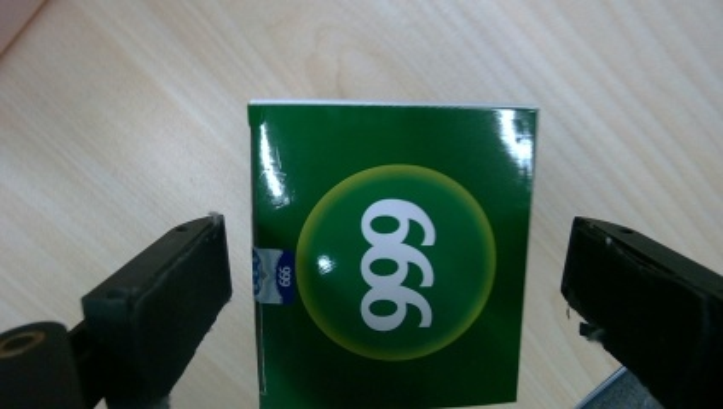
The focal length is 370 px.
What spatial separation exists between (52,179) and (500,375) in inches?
7.81

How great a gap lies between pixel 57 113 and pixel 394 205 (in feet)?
0.530

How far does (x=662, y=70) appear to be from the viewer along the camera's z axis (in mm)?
173

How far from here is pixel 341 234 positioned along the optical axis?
97 millimetres

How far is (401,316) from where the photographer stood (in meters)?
0.101

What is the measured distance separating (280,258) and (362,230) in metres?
0.023

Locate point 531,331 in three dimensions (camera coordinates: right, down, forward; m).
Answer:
(0.087, 0.065, 0.189)

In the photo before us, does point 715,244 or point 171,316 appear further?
point 715,244

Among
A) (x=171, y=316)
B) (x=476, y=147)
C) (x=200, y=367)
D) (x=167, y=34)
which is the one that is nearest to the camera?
(x=171, y=316)

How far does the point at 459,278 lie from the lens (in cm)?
10.0

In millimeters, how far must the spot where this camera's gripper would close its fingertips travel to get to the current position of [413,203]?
18

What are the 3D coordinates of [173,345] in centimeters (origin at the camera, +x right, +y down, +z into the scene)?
(-3.5, 2.6, 6.9)

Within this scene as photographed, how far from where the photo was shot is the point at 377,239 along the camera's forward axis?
9.8 cm

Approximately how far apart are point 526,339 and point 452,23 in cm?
15.9

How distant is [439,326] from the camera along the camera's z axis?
0.334ft

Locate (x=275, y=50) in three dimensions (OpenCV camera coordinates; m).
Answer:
(-0.037, -0.068, 0.162)

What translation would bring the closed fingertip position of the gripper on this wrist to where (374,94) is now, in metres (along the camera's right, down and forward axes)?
(-0.003, -0.056, 0.055)

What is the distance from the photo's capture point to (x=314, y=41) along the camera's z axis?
0.533 ft

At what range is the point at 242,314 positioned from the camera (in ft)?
0.588

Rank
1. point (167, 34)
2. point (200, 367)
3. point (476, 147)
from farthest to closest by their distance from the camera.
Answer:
1. point (200, 367)
2. point (167, 34)
3. point (476, 147)

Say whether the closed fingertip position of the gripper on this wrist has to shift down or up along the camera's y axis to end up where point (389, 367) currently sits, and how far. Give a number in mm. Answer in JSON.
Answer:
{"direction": "down", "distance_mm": 39}

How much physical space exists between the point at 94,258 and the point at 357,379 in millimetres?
143

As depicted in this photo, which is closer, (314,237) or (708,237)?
(314,237)

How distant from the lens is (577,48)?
0.169m

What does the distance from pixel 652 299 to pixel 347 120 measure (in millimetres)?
73

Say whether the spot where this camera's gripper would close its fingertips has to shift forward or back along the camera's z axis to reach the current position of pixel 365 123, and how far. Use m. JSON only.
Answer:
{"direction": "back", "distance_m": 0.019}

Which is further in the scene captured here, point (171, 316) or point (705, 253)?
point (705, 253)
